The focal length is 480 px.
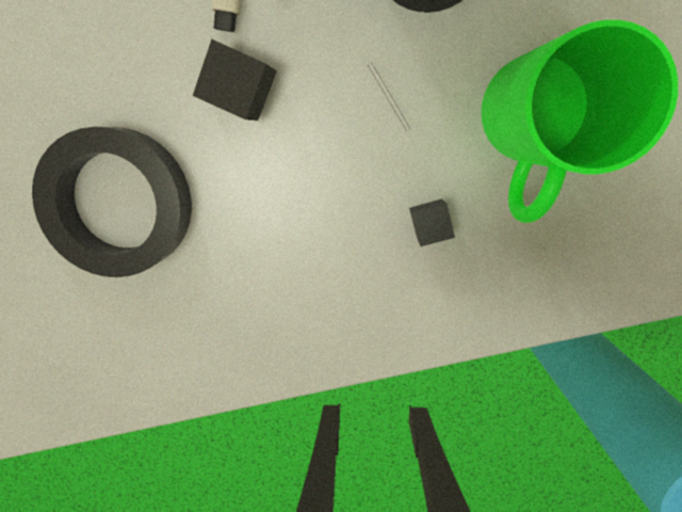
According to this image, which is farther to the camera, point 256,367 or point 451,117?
point 256,367

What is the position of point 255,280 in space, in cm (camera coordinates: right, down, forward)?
(-6.9, 1.9, 38.8)

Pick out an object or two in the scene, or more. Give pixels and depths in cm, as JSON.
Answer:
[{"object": "plug", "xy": [226, 14], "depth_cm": 33.1}, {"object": "mug", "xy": [580, 107], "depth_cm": 33.7}, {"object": "cube", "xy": [432, 222], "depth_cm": 34.2}]

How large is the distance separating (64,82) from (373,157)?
236 millimetres

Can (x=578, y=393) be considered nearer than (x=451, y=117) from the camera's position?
No

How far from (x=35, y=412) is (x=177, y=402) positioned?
132 mm

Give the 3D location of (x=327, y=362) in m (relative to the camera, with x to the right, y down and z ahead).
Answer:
(-0.011, 0.089, 0.402)

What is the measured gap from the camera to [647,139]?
0.827 feet

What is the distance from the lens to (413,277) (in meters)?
0.38

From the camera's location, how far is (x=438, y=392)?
3.585ft

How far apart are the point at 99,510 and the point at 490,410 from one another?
1014 millimetres

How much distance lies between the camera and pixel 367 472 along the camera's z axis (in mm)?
1157

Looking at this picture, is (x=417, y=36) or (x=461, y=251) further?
(x=461, y=251)

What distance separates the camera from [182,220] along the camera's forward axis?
361mm

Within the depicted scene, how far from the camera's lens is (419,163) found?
1.173 ft

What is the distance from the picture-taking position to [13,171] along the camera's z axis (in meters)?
0.38

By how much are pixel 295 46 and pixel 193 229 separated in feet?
0.52

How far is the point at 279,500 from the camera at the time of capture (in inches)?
46.93
